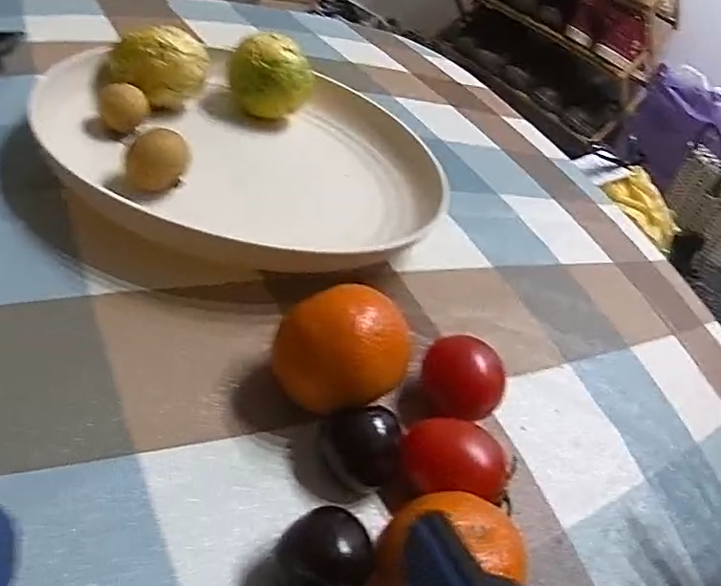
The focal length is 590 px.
What is the direct line distance between pixel 90,467 and pixel 462,250? In centimetres, please.
=> The segment joining pixel 90,467 and pixel 462,250 has a length of 24 centimetres.
Estimate the distance between the camera and pixel 117,180. In centimetres, please.
=> The z-distance from the camera to pixel 117,180 is 26 centimetres.
Say whether pixel 90,467 sits closer to the lens than pixel 682,351 does. Return a boolean.
=> true
